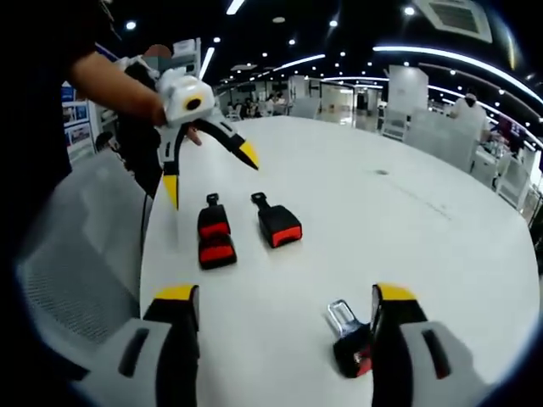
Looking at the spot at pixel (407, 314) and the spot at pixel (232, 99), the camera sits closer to the spot at pixel (407, 314).
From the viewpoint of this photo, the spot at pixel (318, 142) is 73 cm away.
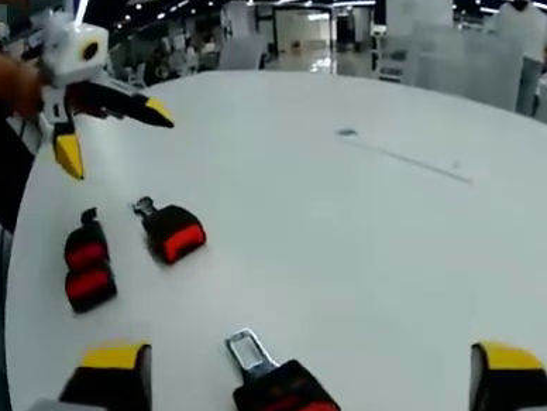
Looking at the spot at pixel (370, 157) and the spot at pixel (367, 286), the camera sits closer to the spot at pixel (367, 286).
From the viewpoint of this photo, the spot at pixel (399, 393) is 15 cm away.
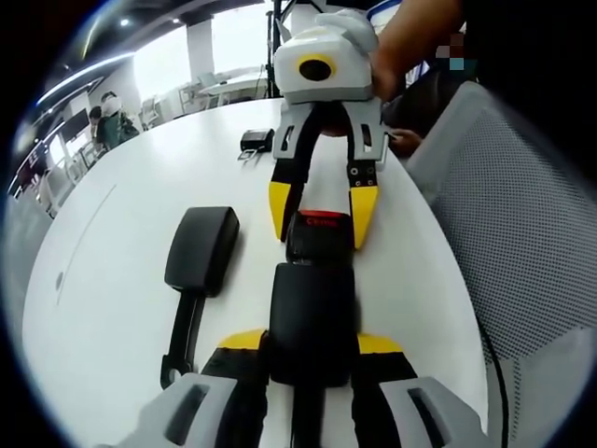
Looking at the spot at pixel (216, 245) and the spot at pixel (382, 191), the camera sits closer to the spot at pixel (216, 245).
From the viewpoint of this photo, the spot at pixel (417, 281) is 15 cm away.
